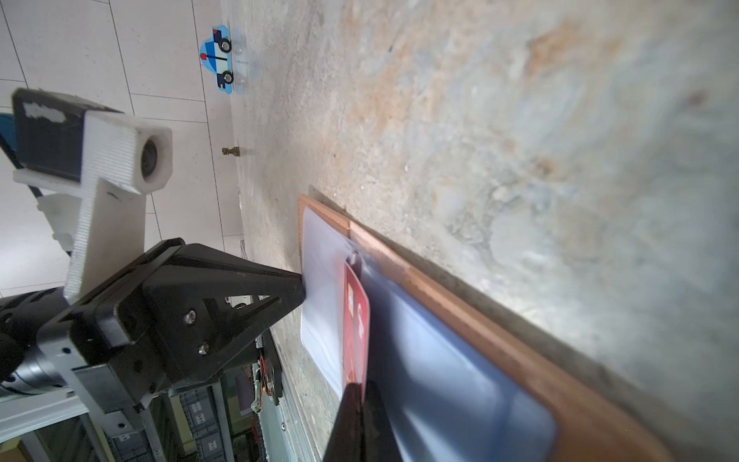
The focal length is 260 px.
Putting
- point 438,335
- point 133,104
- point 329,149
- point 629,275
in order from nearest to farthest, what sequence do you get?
point 629,275 → point 438,335 → point 329,149 → point 133,104

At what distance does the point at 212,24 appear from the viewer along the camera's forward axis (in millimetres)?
495

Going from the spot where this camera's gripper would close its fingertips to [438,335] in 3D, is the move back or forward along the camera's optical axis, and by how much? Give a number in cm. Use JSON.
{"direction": "back", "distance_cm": 2.6}

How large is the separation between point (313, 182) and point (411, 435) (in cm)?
12.5

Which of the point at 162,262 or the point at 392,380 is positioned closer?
the point at 392,380

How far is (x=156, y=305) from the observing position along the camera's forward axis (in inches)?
5.16

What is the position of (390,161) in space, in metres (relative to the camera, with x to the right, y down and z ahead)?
(0.011, -0.028, 0.088)

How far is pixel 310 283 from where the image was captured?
156 mm

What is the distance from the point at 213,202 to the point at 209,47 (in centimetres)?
30.4

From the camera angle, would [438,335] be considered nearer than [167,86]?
Yes

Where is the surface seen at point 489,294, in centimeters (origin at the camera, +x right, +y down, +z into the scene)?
(3.2, 1.0, 6.1)

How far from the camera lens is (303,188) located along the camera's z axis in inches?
6.80

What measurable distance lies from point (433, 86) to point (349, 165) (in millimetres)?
52

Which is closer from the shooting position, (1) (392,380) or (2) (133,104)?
(1) (392,380)

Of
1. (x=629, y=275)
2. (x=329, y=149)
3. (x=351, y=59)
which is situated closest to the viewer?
(x=629, y=275)

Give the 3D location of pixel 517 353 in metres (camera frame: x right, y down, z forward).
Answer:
(0.034, 0.021, 0.054)

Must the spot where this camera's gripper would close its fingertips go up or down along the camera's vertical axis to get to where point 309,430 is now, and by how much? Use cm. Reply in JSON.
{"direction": "down", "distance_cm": 10.7}

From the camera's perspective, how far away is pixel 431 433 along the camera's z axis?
0.074 metres

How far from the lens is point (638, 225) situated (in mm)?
38

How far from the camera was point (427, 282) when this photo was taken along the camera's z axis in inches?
2.98

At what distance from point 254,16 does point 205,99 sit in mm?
381

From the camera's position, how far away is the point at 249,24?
25.6 centimetres

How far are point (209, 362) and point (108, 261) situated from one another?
0.238 feet

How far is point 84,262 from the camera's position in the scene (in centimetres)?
12.0

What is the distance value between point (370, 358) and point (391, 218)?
0.051 m

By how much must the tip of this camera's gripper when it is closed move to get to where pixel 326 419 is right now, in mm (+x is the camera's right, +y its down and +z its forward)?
(-21, 67, 97)

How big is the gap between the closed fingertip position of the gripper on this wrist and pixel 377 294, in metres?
0.036
